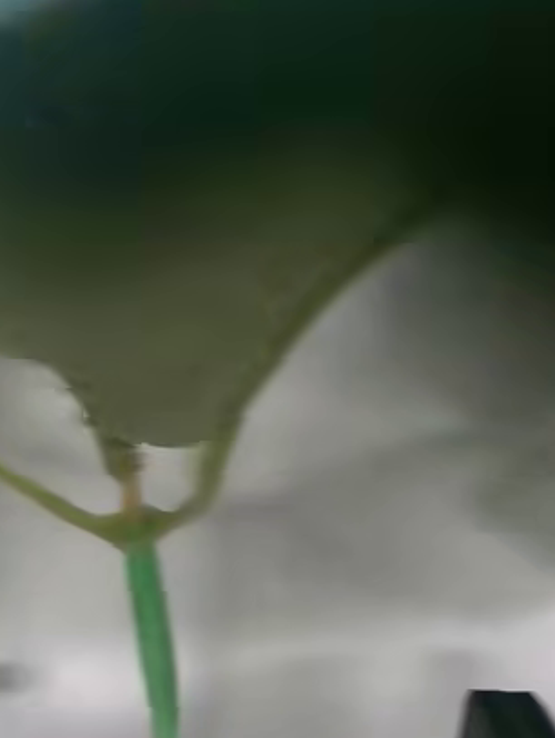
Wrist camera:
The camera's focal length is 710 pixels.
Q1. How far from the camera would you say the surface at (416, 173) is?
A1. 9.7 cm

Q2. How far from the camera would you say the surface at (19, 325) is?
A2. 9.3 cm

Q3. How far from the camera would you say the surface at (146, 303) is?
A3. 9.5 cm

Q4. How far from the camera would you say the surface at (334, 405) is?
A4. 10.7 cm

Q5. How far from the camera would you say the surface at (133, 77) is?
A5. 9.1 cm

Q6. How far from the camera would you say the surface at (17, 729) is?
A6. 11.3 cm

